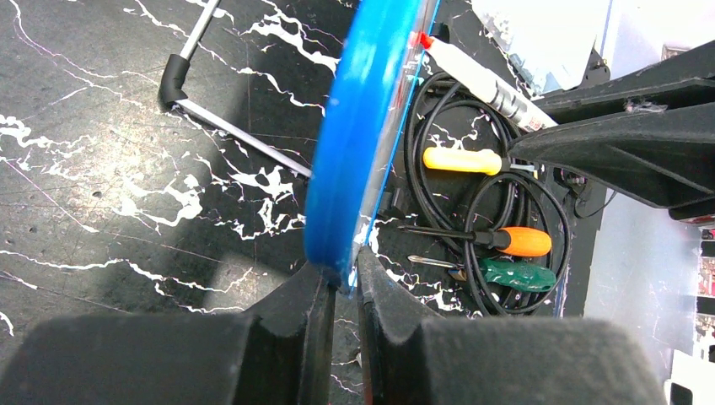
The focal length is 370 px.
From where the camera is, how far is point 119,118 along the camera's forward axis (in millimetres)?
188

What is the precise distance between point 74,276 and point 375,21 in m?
0.187

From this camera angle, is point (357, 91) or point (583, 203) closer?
point (357, 91)

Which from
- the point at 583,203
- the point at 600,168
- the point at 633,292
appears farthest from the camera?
the point at 633,292

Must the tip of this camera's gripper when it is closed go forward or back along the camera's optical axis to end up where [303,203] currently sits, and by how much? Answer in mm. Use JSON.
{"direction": "forward", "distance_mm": 92}

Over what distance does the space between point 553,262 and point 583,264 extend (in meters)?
0.062

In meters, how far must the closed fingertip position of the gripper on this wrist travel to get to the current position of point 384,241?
0.129

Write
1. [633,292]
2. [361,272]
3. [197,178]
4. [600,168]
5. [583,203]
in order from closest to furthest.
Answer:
[361,272] → [600,168] → [197,178] → [583,203] → [633,292]

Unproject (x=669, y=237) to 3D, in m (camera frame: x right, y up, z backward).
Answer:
(0.525, -0.052, -0.591)

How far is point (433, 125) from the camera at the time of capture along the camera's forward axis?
12.21 inches

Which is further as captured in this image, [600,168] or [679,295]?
[679,295]

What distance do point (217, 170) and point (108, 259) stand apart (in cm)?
7.2

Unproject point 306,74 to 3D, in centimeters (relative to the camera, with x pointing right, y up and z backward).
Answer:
(-3.0, 9.0, -24.9)

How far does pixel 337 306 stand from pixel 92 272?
144 mm

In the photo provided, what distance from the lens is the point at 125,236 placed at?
0.186 metres

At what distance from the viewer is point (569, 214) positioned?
421 mm

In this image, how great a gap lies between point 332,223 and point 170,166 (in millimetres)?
155

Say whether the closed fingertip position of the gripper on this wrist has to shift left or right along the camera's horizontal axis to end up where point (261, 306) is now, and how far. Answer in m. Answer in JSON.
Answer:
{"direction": "left", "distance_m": 0.018}

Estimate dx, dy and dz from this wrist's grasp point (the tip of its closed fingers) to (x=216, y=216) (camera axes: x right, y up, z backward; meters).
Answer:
(-0.076, 0.012, -0.062)

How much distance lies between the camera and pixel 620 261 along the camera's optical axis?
488 millimetres

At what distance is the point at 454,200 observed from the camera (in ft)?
1.047

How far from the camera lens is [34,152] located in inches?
6.64

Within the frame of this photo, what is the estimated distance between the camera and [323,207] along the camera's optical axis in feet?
0.258

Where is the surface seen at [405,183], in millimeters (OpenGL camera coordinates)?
(43, 18, -288)

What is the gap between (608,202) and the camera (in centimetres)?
47.5

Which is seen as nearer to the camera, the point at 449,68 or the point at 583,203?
the point at 449,68

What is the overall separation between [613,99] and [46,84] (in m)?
0.253
